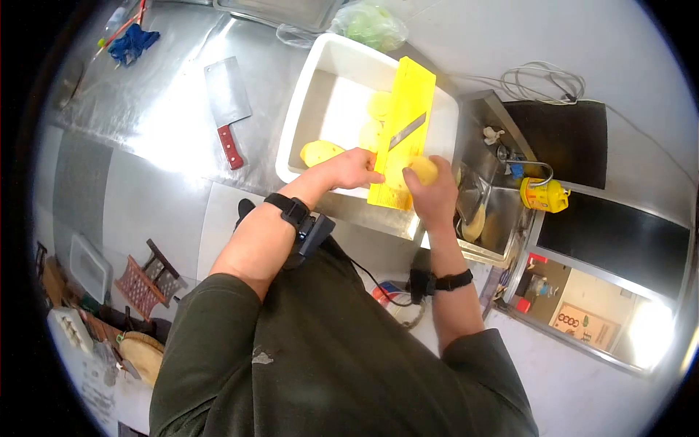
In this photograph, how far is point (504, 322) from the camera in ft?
3.469

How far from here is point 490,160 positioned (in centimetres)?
116.4

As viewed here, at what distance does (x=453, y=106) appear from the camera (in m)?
0.530

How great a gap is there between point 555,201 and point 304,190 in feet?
4.052

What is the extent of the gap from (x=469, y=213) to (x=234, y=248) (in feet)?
3.709

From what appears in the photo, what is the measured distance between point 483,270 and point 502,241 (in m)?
0.287

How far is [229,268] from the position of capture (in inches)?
8.43

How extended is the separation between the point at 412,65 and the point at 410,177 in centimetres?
27.7

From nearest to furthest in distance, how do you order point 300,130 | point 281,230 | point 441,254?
point 281,230 → point 441,254 → point 300,130

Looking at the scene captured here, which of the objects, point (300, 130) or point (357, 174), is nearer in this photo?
point (357, 174)

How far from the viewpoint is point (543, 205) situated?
967mm

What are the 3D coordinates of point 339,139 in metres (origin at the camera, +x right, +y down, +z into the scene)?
(-0.086, -0.198, 0.523)

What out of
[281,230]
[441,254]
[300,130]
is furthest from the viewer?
[300,130]

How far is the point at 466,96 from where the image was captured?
65.7cm

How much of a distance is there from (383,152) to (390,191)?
0.271 ft

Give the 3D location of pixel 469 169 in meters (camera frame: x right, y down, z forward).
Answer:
(0.511, -0.270, 1.099)

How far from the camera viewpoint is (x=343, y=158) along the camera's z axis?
36.3cm

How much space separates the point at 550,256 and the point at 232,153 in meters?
1.876

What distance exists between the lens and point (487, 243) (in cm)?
135.2

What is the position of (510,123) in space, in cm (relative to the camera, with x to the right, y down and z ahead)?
(54.4, -38.5, 70.7)

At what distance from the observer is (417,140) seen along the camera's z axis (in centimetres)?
46.2
